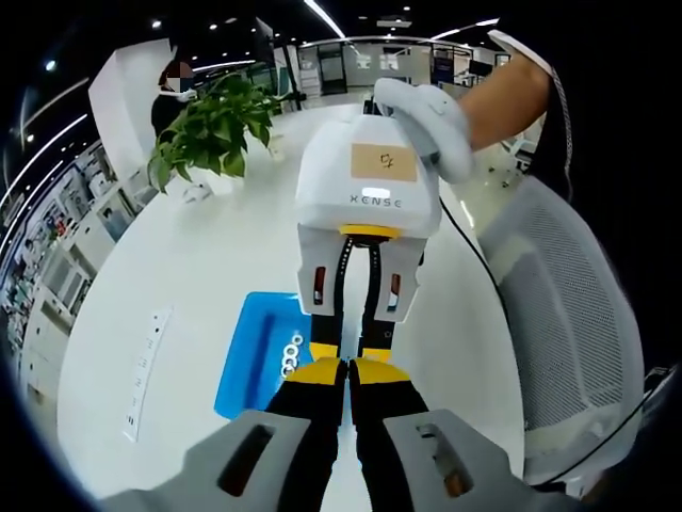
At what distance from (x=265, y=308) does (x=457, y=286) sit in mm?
283

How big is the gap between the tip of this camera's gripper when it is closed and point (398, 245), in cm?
7.8

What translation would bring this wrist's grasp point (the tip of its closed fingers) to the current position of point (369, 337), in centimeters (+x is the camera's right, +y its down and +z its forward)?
(1.4, -0.1, 3.9)

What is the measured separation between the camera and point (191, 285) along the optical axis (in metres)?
0.367

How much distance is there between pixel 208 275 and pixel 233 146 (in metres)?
0.317

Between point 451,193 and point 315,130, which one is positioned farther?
point 315,130

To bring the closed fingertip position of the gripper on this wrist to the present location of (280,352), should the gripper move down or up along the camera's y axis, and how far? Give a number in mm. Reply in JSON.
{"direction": "down", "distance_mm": 66}

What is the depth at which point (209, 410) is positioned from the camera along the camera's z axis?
21.2 cm

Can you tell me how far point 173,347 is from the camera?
27.6 cm

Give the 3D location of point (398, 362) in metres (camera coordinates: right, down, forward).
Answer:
(0.064, 0.127, 0.249)

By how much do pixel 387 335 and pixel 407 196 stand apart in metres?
0.110

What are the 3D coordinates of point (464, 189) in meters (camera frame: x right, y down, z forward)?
(1.087, -0.627, 1.796)

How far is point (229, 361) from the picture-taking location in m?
0.217

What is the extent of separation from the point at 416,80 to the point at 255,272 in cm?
604.6

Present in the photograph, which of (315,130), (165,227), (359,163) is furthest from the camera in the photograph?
(315,130)

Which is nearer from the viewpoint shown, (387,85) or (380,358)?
(387,85)

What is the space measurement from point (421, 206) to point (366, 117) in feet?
0.154

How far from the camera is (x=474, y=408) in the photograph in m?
0.190

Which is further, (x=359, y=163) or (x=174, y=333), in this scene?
(x=174, y=333)

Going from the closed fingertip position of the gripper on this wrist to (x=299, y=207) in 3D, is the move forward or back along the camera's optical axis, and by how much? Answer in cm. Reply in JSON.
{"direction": "back", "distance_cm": 2.8}

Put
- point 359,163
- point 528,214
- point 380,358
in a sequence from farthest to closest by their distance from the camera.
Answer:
point 528,214 → point 380,358 → point 359,163

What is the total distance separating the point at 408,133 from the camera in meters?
0.085

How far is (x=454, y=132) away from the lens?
0.077 metres

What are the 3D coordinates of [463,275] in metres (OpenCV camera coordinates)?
(0.186, 0.028, 0.322)

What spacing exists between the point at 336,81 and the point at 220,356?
6389 mm

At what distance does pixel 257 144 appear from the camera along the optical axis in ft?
2.976

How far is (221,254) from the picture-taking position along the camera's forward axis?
1.367 ft
